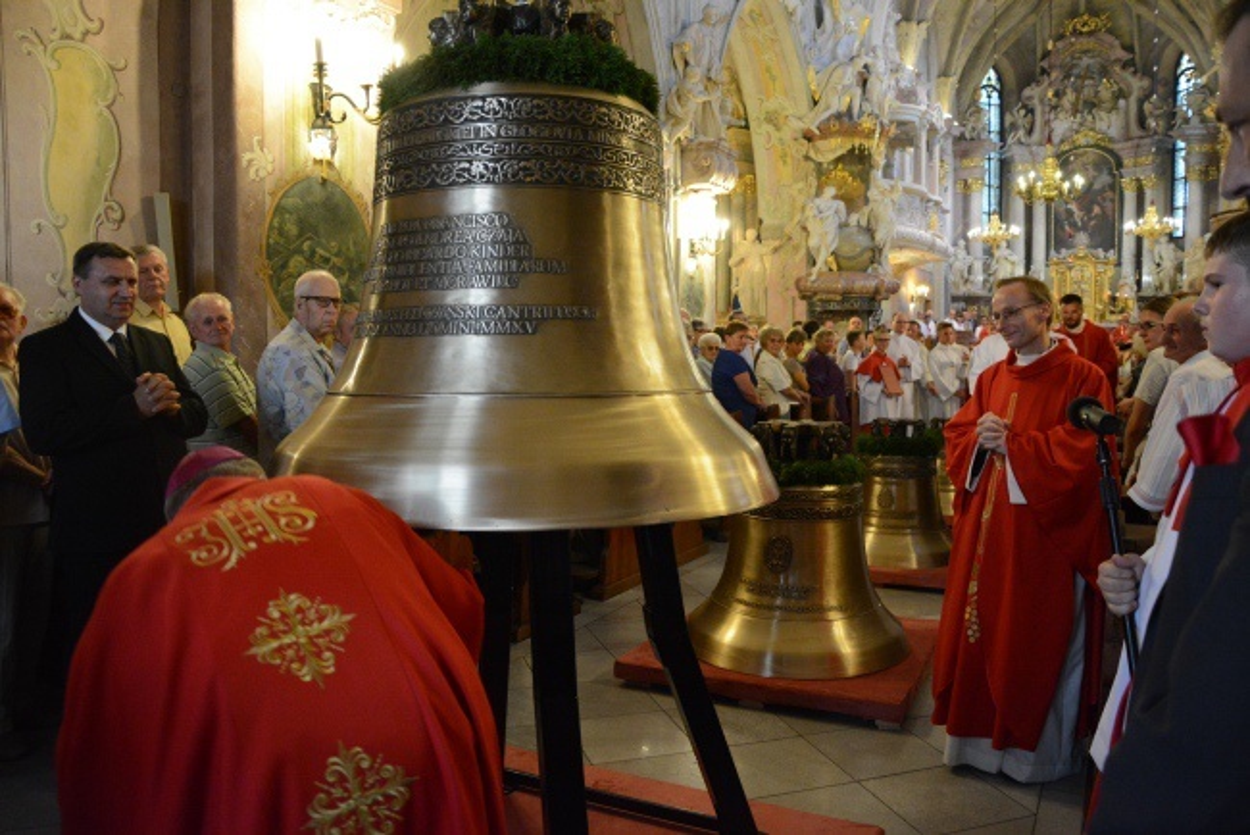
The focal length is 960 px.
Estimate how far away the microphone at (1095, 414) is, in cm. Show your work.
Edges: (1068, 406), (1123, 427)
Physical span parallel to the image plane ≈ 13.0 cm
Span in the image = sqrt((1123 - 1068)^2 + (427 - 406)^2) = 59 px
Depth = focal length * physical span / span in the image = 960 * 13.0 / 59 = 211.5 cm
